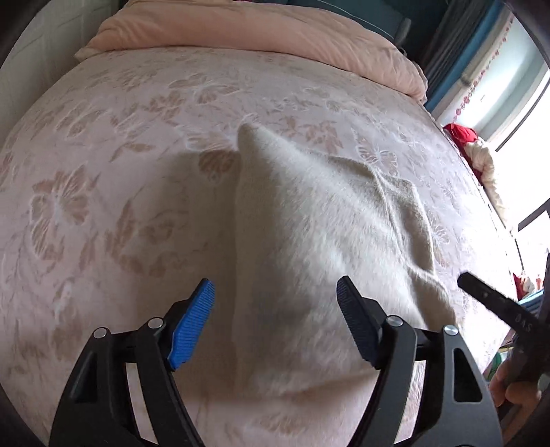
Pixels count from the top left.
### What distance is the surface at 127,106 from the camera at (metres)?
~0.28 metres

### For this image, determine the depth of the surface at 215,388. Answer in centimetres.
~14 centimetres

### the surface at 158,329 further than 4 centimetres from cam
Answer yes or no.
yes

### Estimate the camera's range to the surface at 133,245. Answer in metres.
~0.18 metres

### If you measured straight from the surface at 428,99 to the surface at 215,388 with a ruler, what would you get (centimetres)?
~213 centimetres

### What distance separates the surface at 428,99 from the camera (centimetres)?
~120 centimetres

